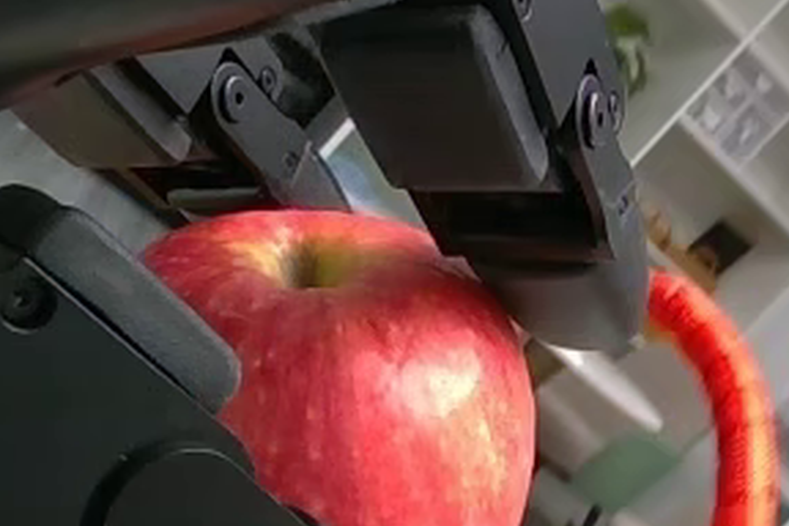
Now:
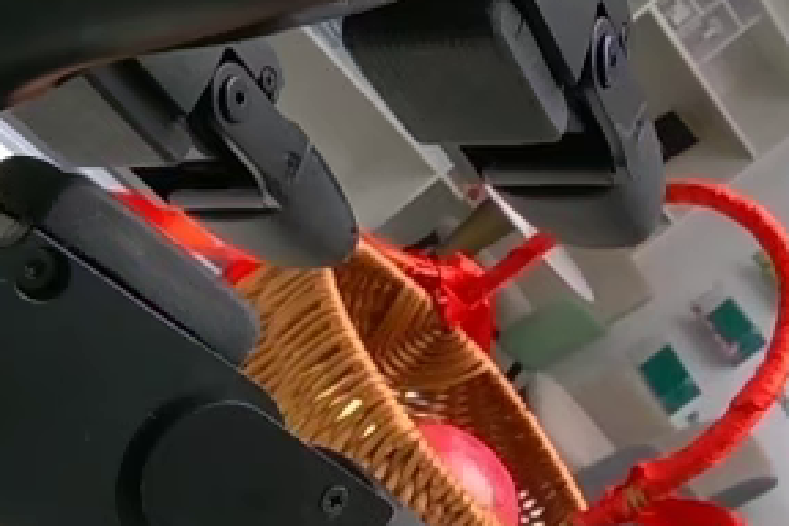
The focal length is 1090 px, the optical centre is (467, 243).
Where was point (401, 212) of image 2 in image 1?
hidden
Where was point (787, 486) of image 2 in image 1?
out of view
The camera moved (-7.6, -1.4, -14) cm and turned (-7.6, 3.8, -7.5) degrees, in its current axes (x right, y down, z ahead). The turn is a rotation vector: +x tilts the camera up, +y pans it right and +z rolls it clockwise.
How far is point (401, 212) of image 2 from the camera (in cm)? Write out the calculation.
In image 1: hidden, so can't triangulate
Depth ~ 403.3 cm
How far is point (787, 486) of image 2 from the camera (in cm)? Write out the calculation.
In image 1: out of view, so can't triangulate
Depth ~ 313.2 cm
